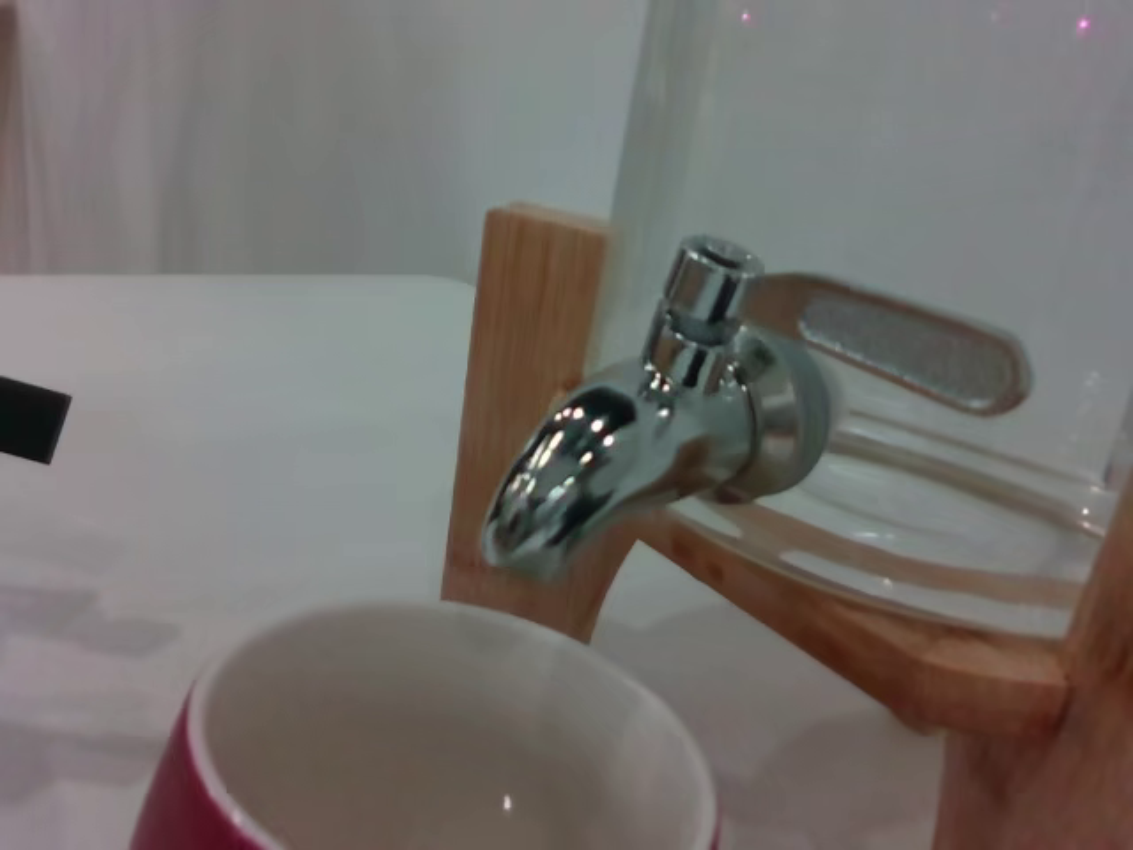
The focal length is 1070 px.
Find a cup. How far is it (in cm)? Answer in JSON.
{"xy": [383, 725], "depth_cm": 21.2}
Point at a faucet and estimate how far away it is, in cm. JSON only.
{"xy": [721, 415], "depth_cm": 19.8}
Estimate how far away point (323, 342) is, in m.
0.63
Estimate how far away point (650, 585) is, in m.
0.44
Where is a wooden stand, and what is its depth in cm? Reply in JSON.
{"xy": [1036, 712], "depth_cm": 19.8}
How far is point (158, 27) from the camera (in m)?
1.07
